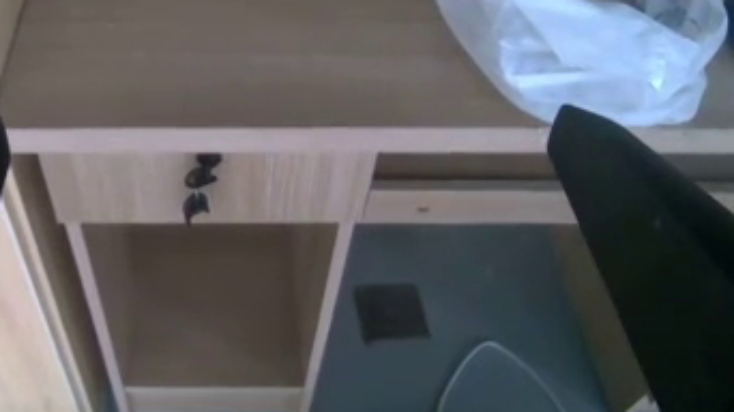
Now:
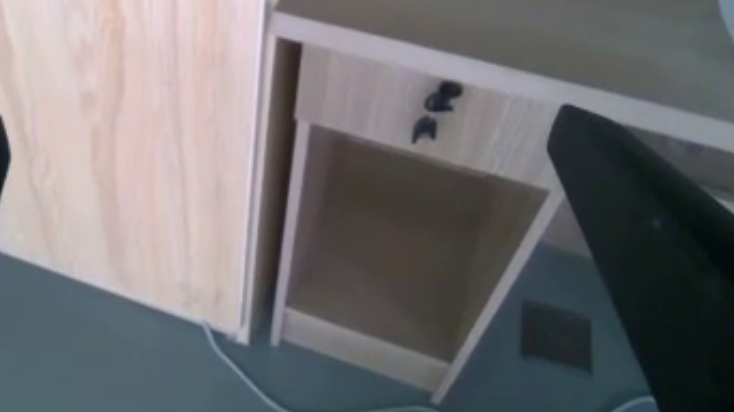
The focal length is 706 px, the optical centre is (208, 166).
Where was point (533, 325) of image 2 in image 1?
[369, 308]
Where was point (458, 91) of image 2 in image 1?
[217, 159]
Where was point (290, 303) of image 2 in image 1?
[128, 383]
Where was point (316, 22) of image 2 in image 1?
[44, 130]
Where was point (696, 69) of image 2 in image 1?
[435, 76]
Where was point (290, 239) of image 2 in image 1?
[103, 328]
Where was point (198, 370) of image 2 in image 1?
out of view
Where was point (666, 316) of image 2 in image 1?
on the gripper
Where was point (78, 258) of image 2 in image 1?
out of view
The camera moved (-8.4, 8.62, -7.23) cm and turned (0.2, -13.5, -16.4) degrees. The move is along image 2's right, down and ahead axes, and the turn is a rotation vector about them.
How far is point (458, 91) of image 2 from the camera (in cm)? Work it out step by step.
In image 1: (217, 159)
Lens distortion: small
Corrected for the turn = (217, 159) rotated by (-0.2, 13.5, 16.4) degrees = (386, 188)
Shift in y = 188 - 91 = 97 px
Pixels from centre = 188 - 166 = 22 px
Depth = (focal length × move down - pixels from centre × move ahead) / shift = (706 × 8.62 - 22 × (-7.23)) / 97 = (6085.72 - (-159.06)) / 97 = 6244.78 / 97 = 64.4 cm
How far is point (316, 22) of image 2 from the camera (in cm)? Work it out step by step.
In image 1: (44, 130)
Lens distortion: small
Corrected for the turn = (44, 130) rotated by (-0.2, 13.5, 16.4) degrees = (227, 113)
Shift in y = 113 - 22 = 91 px
Pixels from centre = 113 - 166 = -53 px
Depth = (focal length × move down - pixels from centre × move ahead) / shift = (706 × 8.62 - (-53) × (-7.23)) / 91 = (6085.72 - 383.19) / 91 = 5702.53 / 91 = 62.7 cm
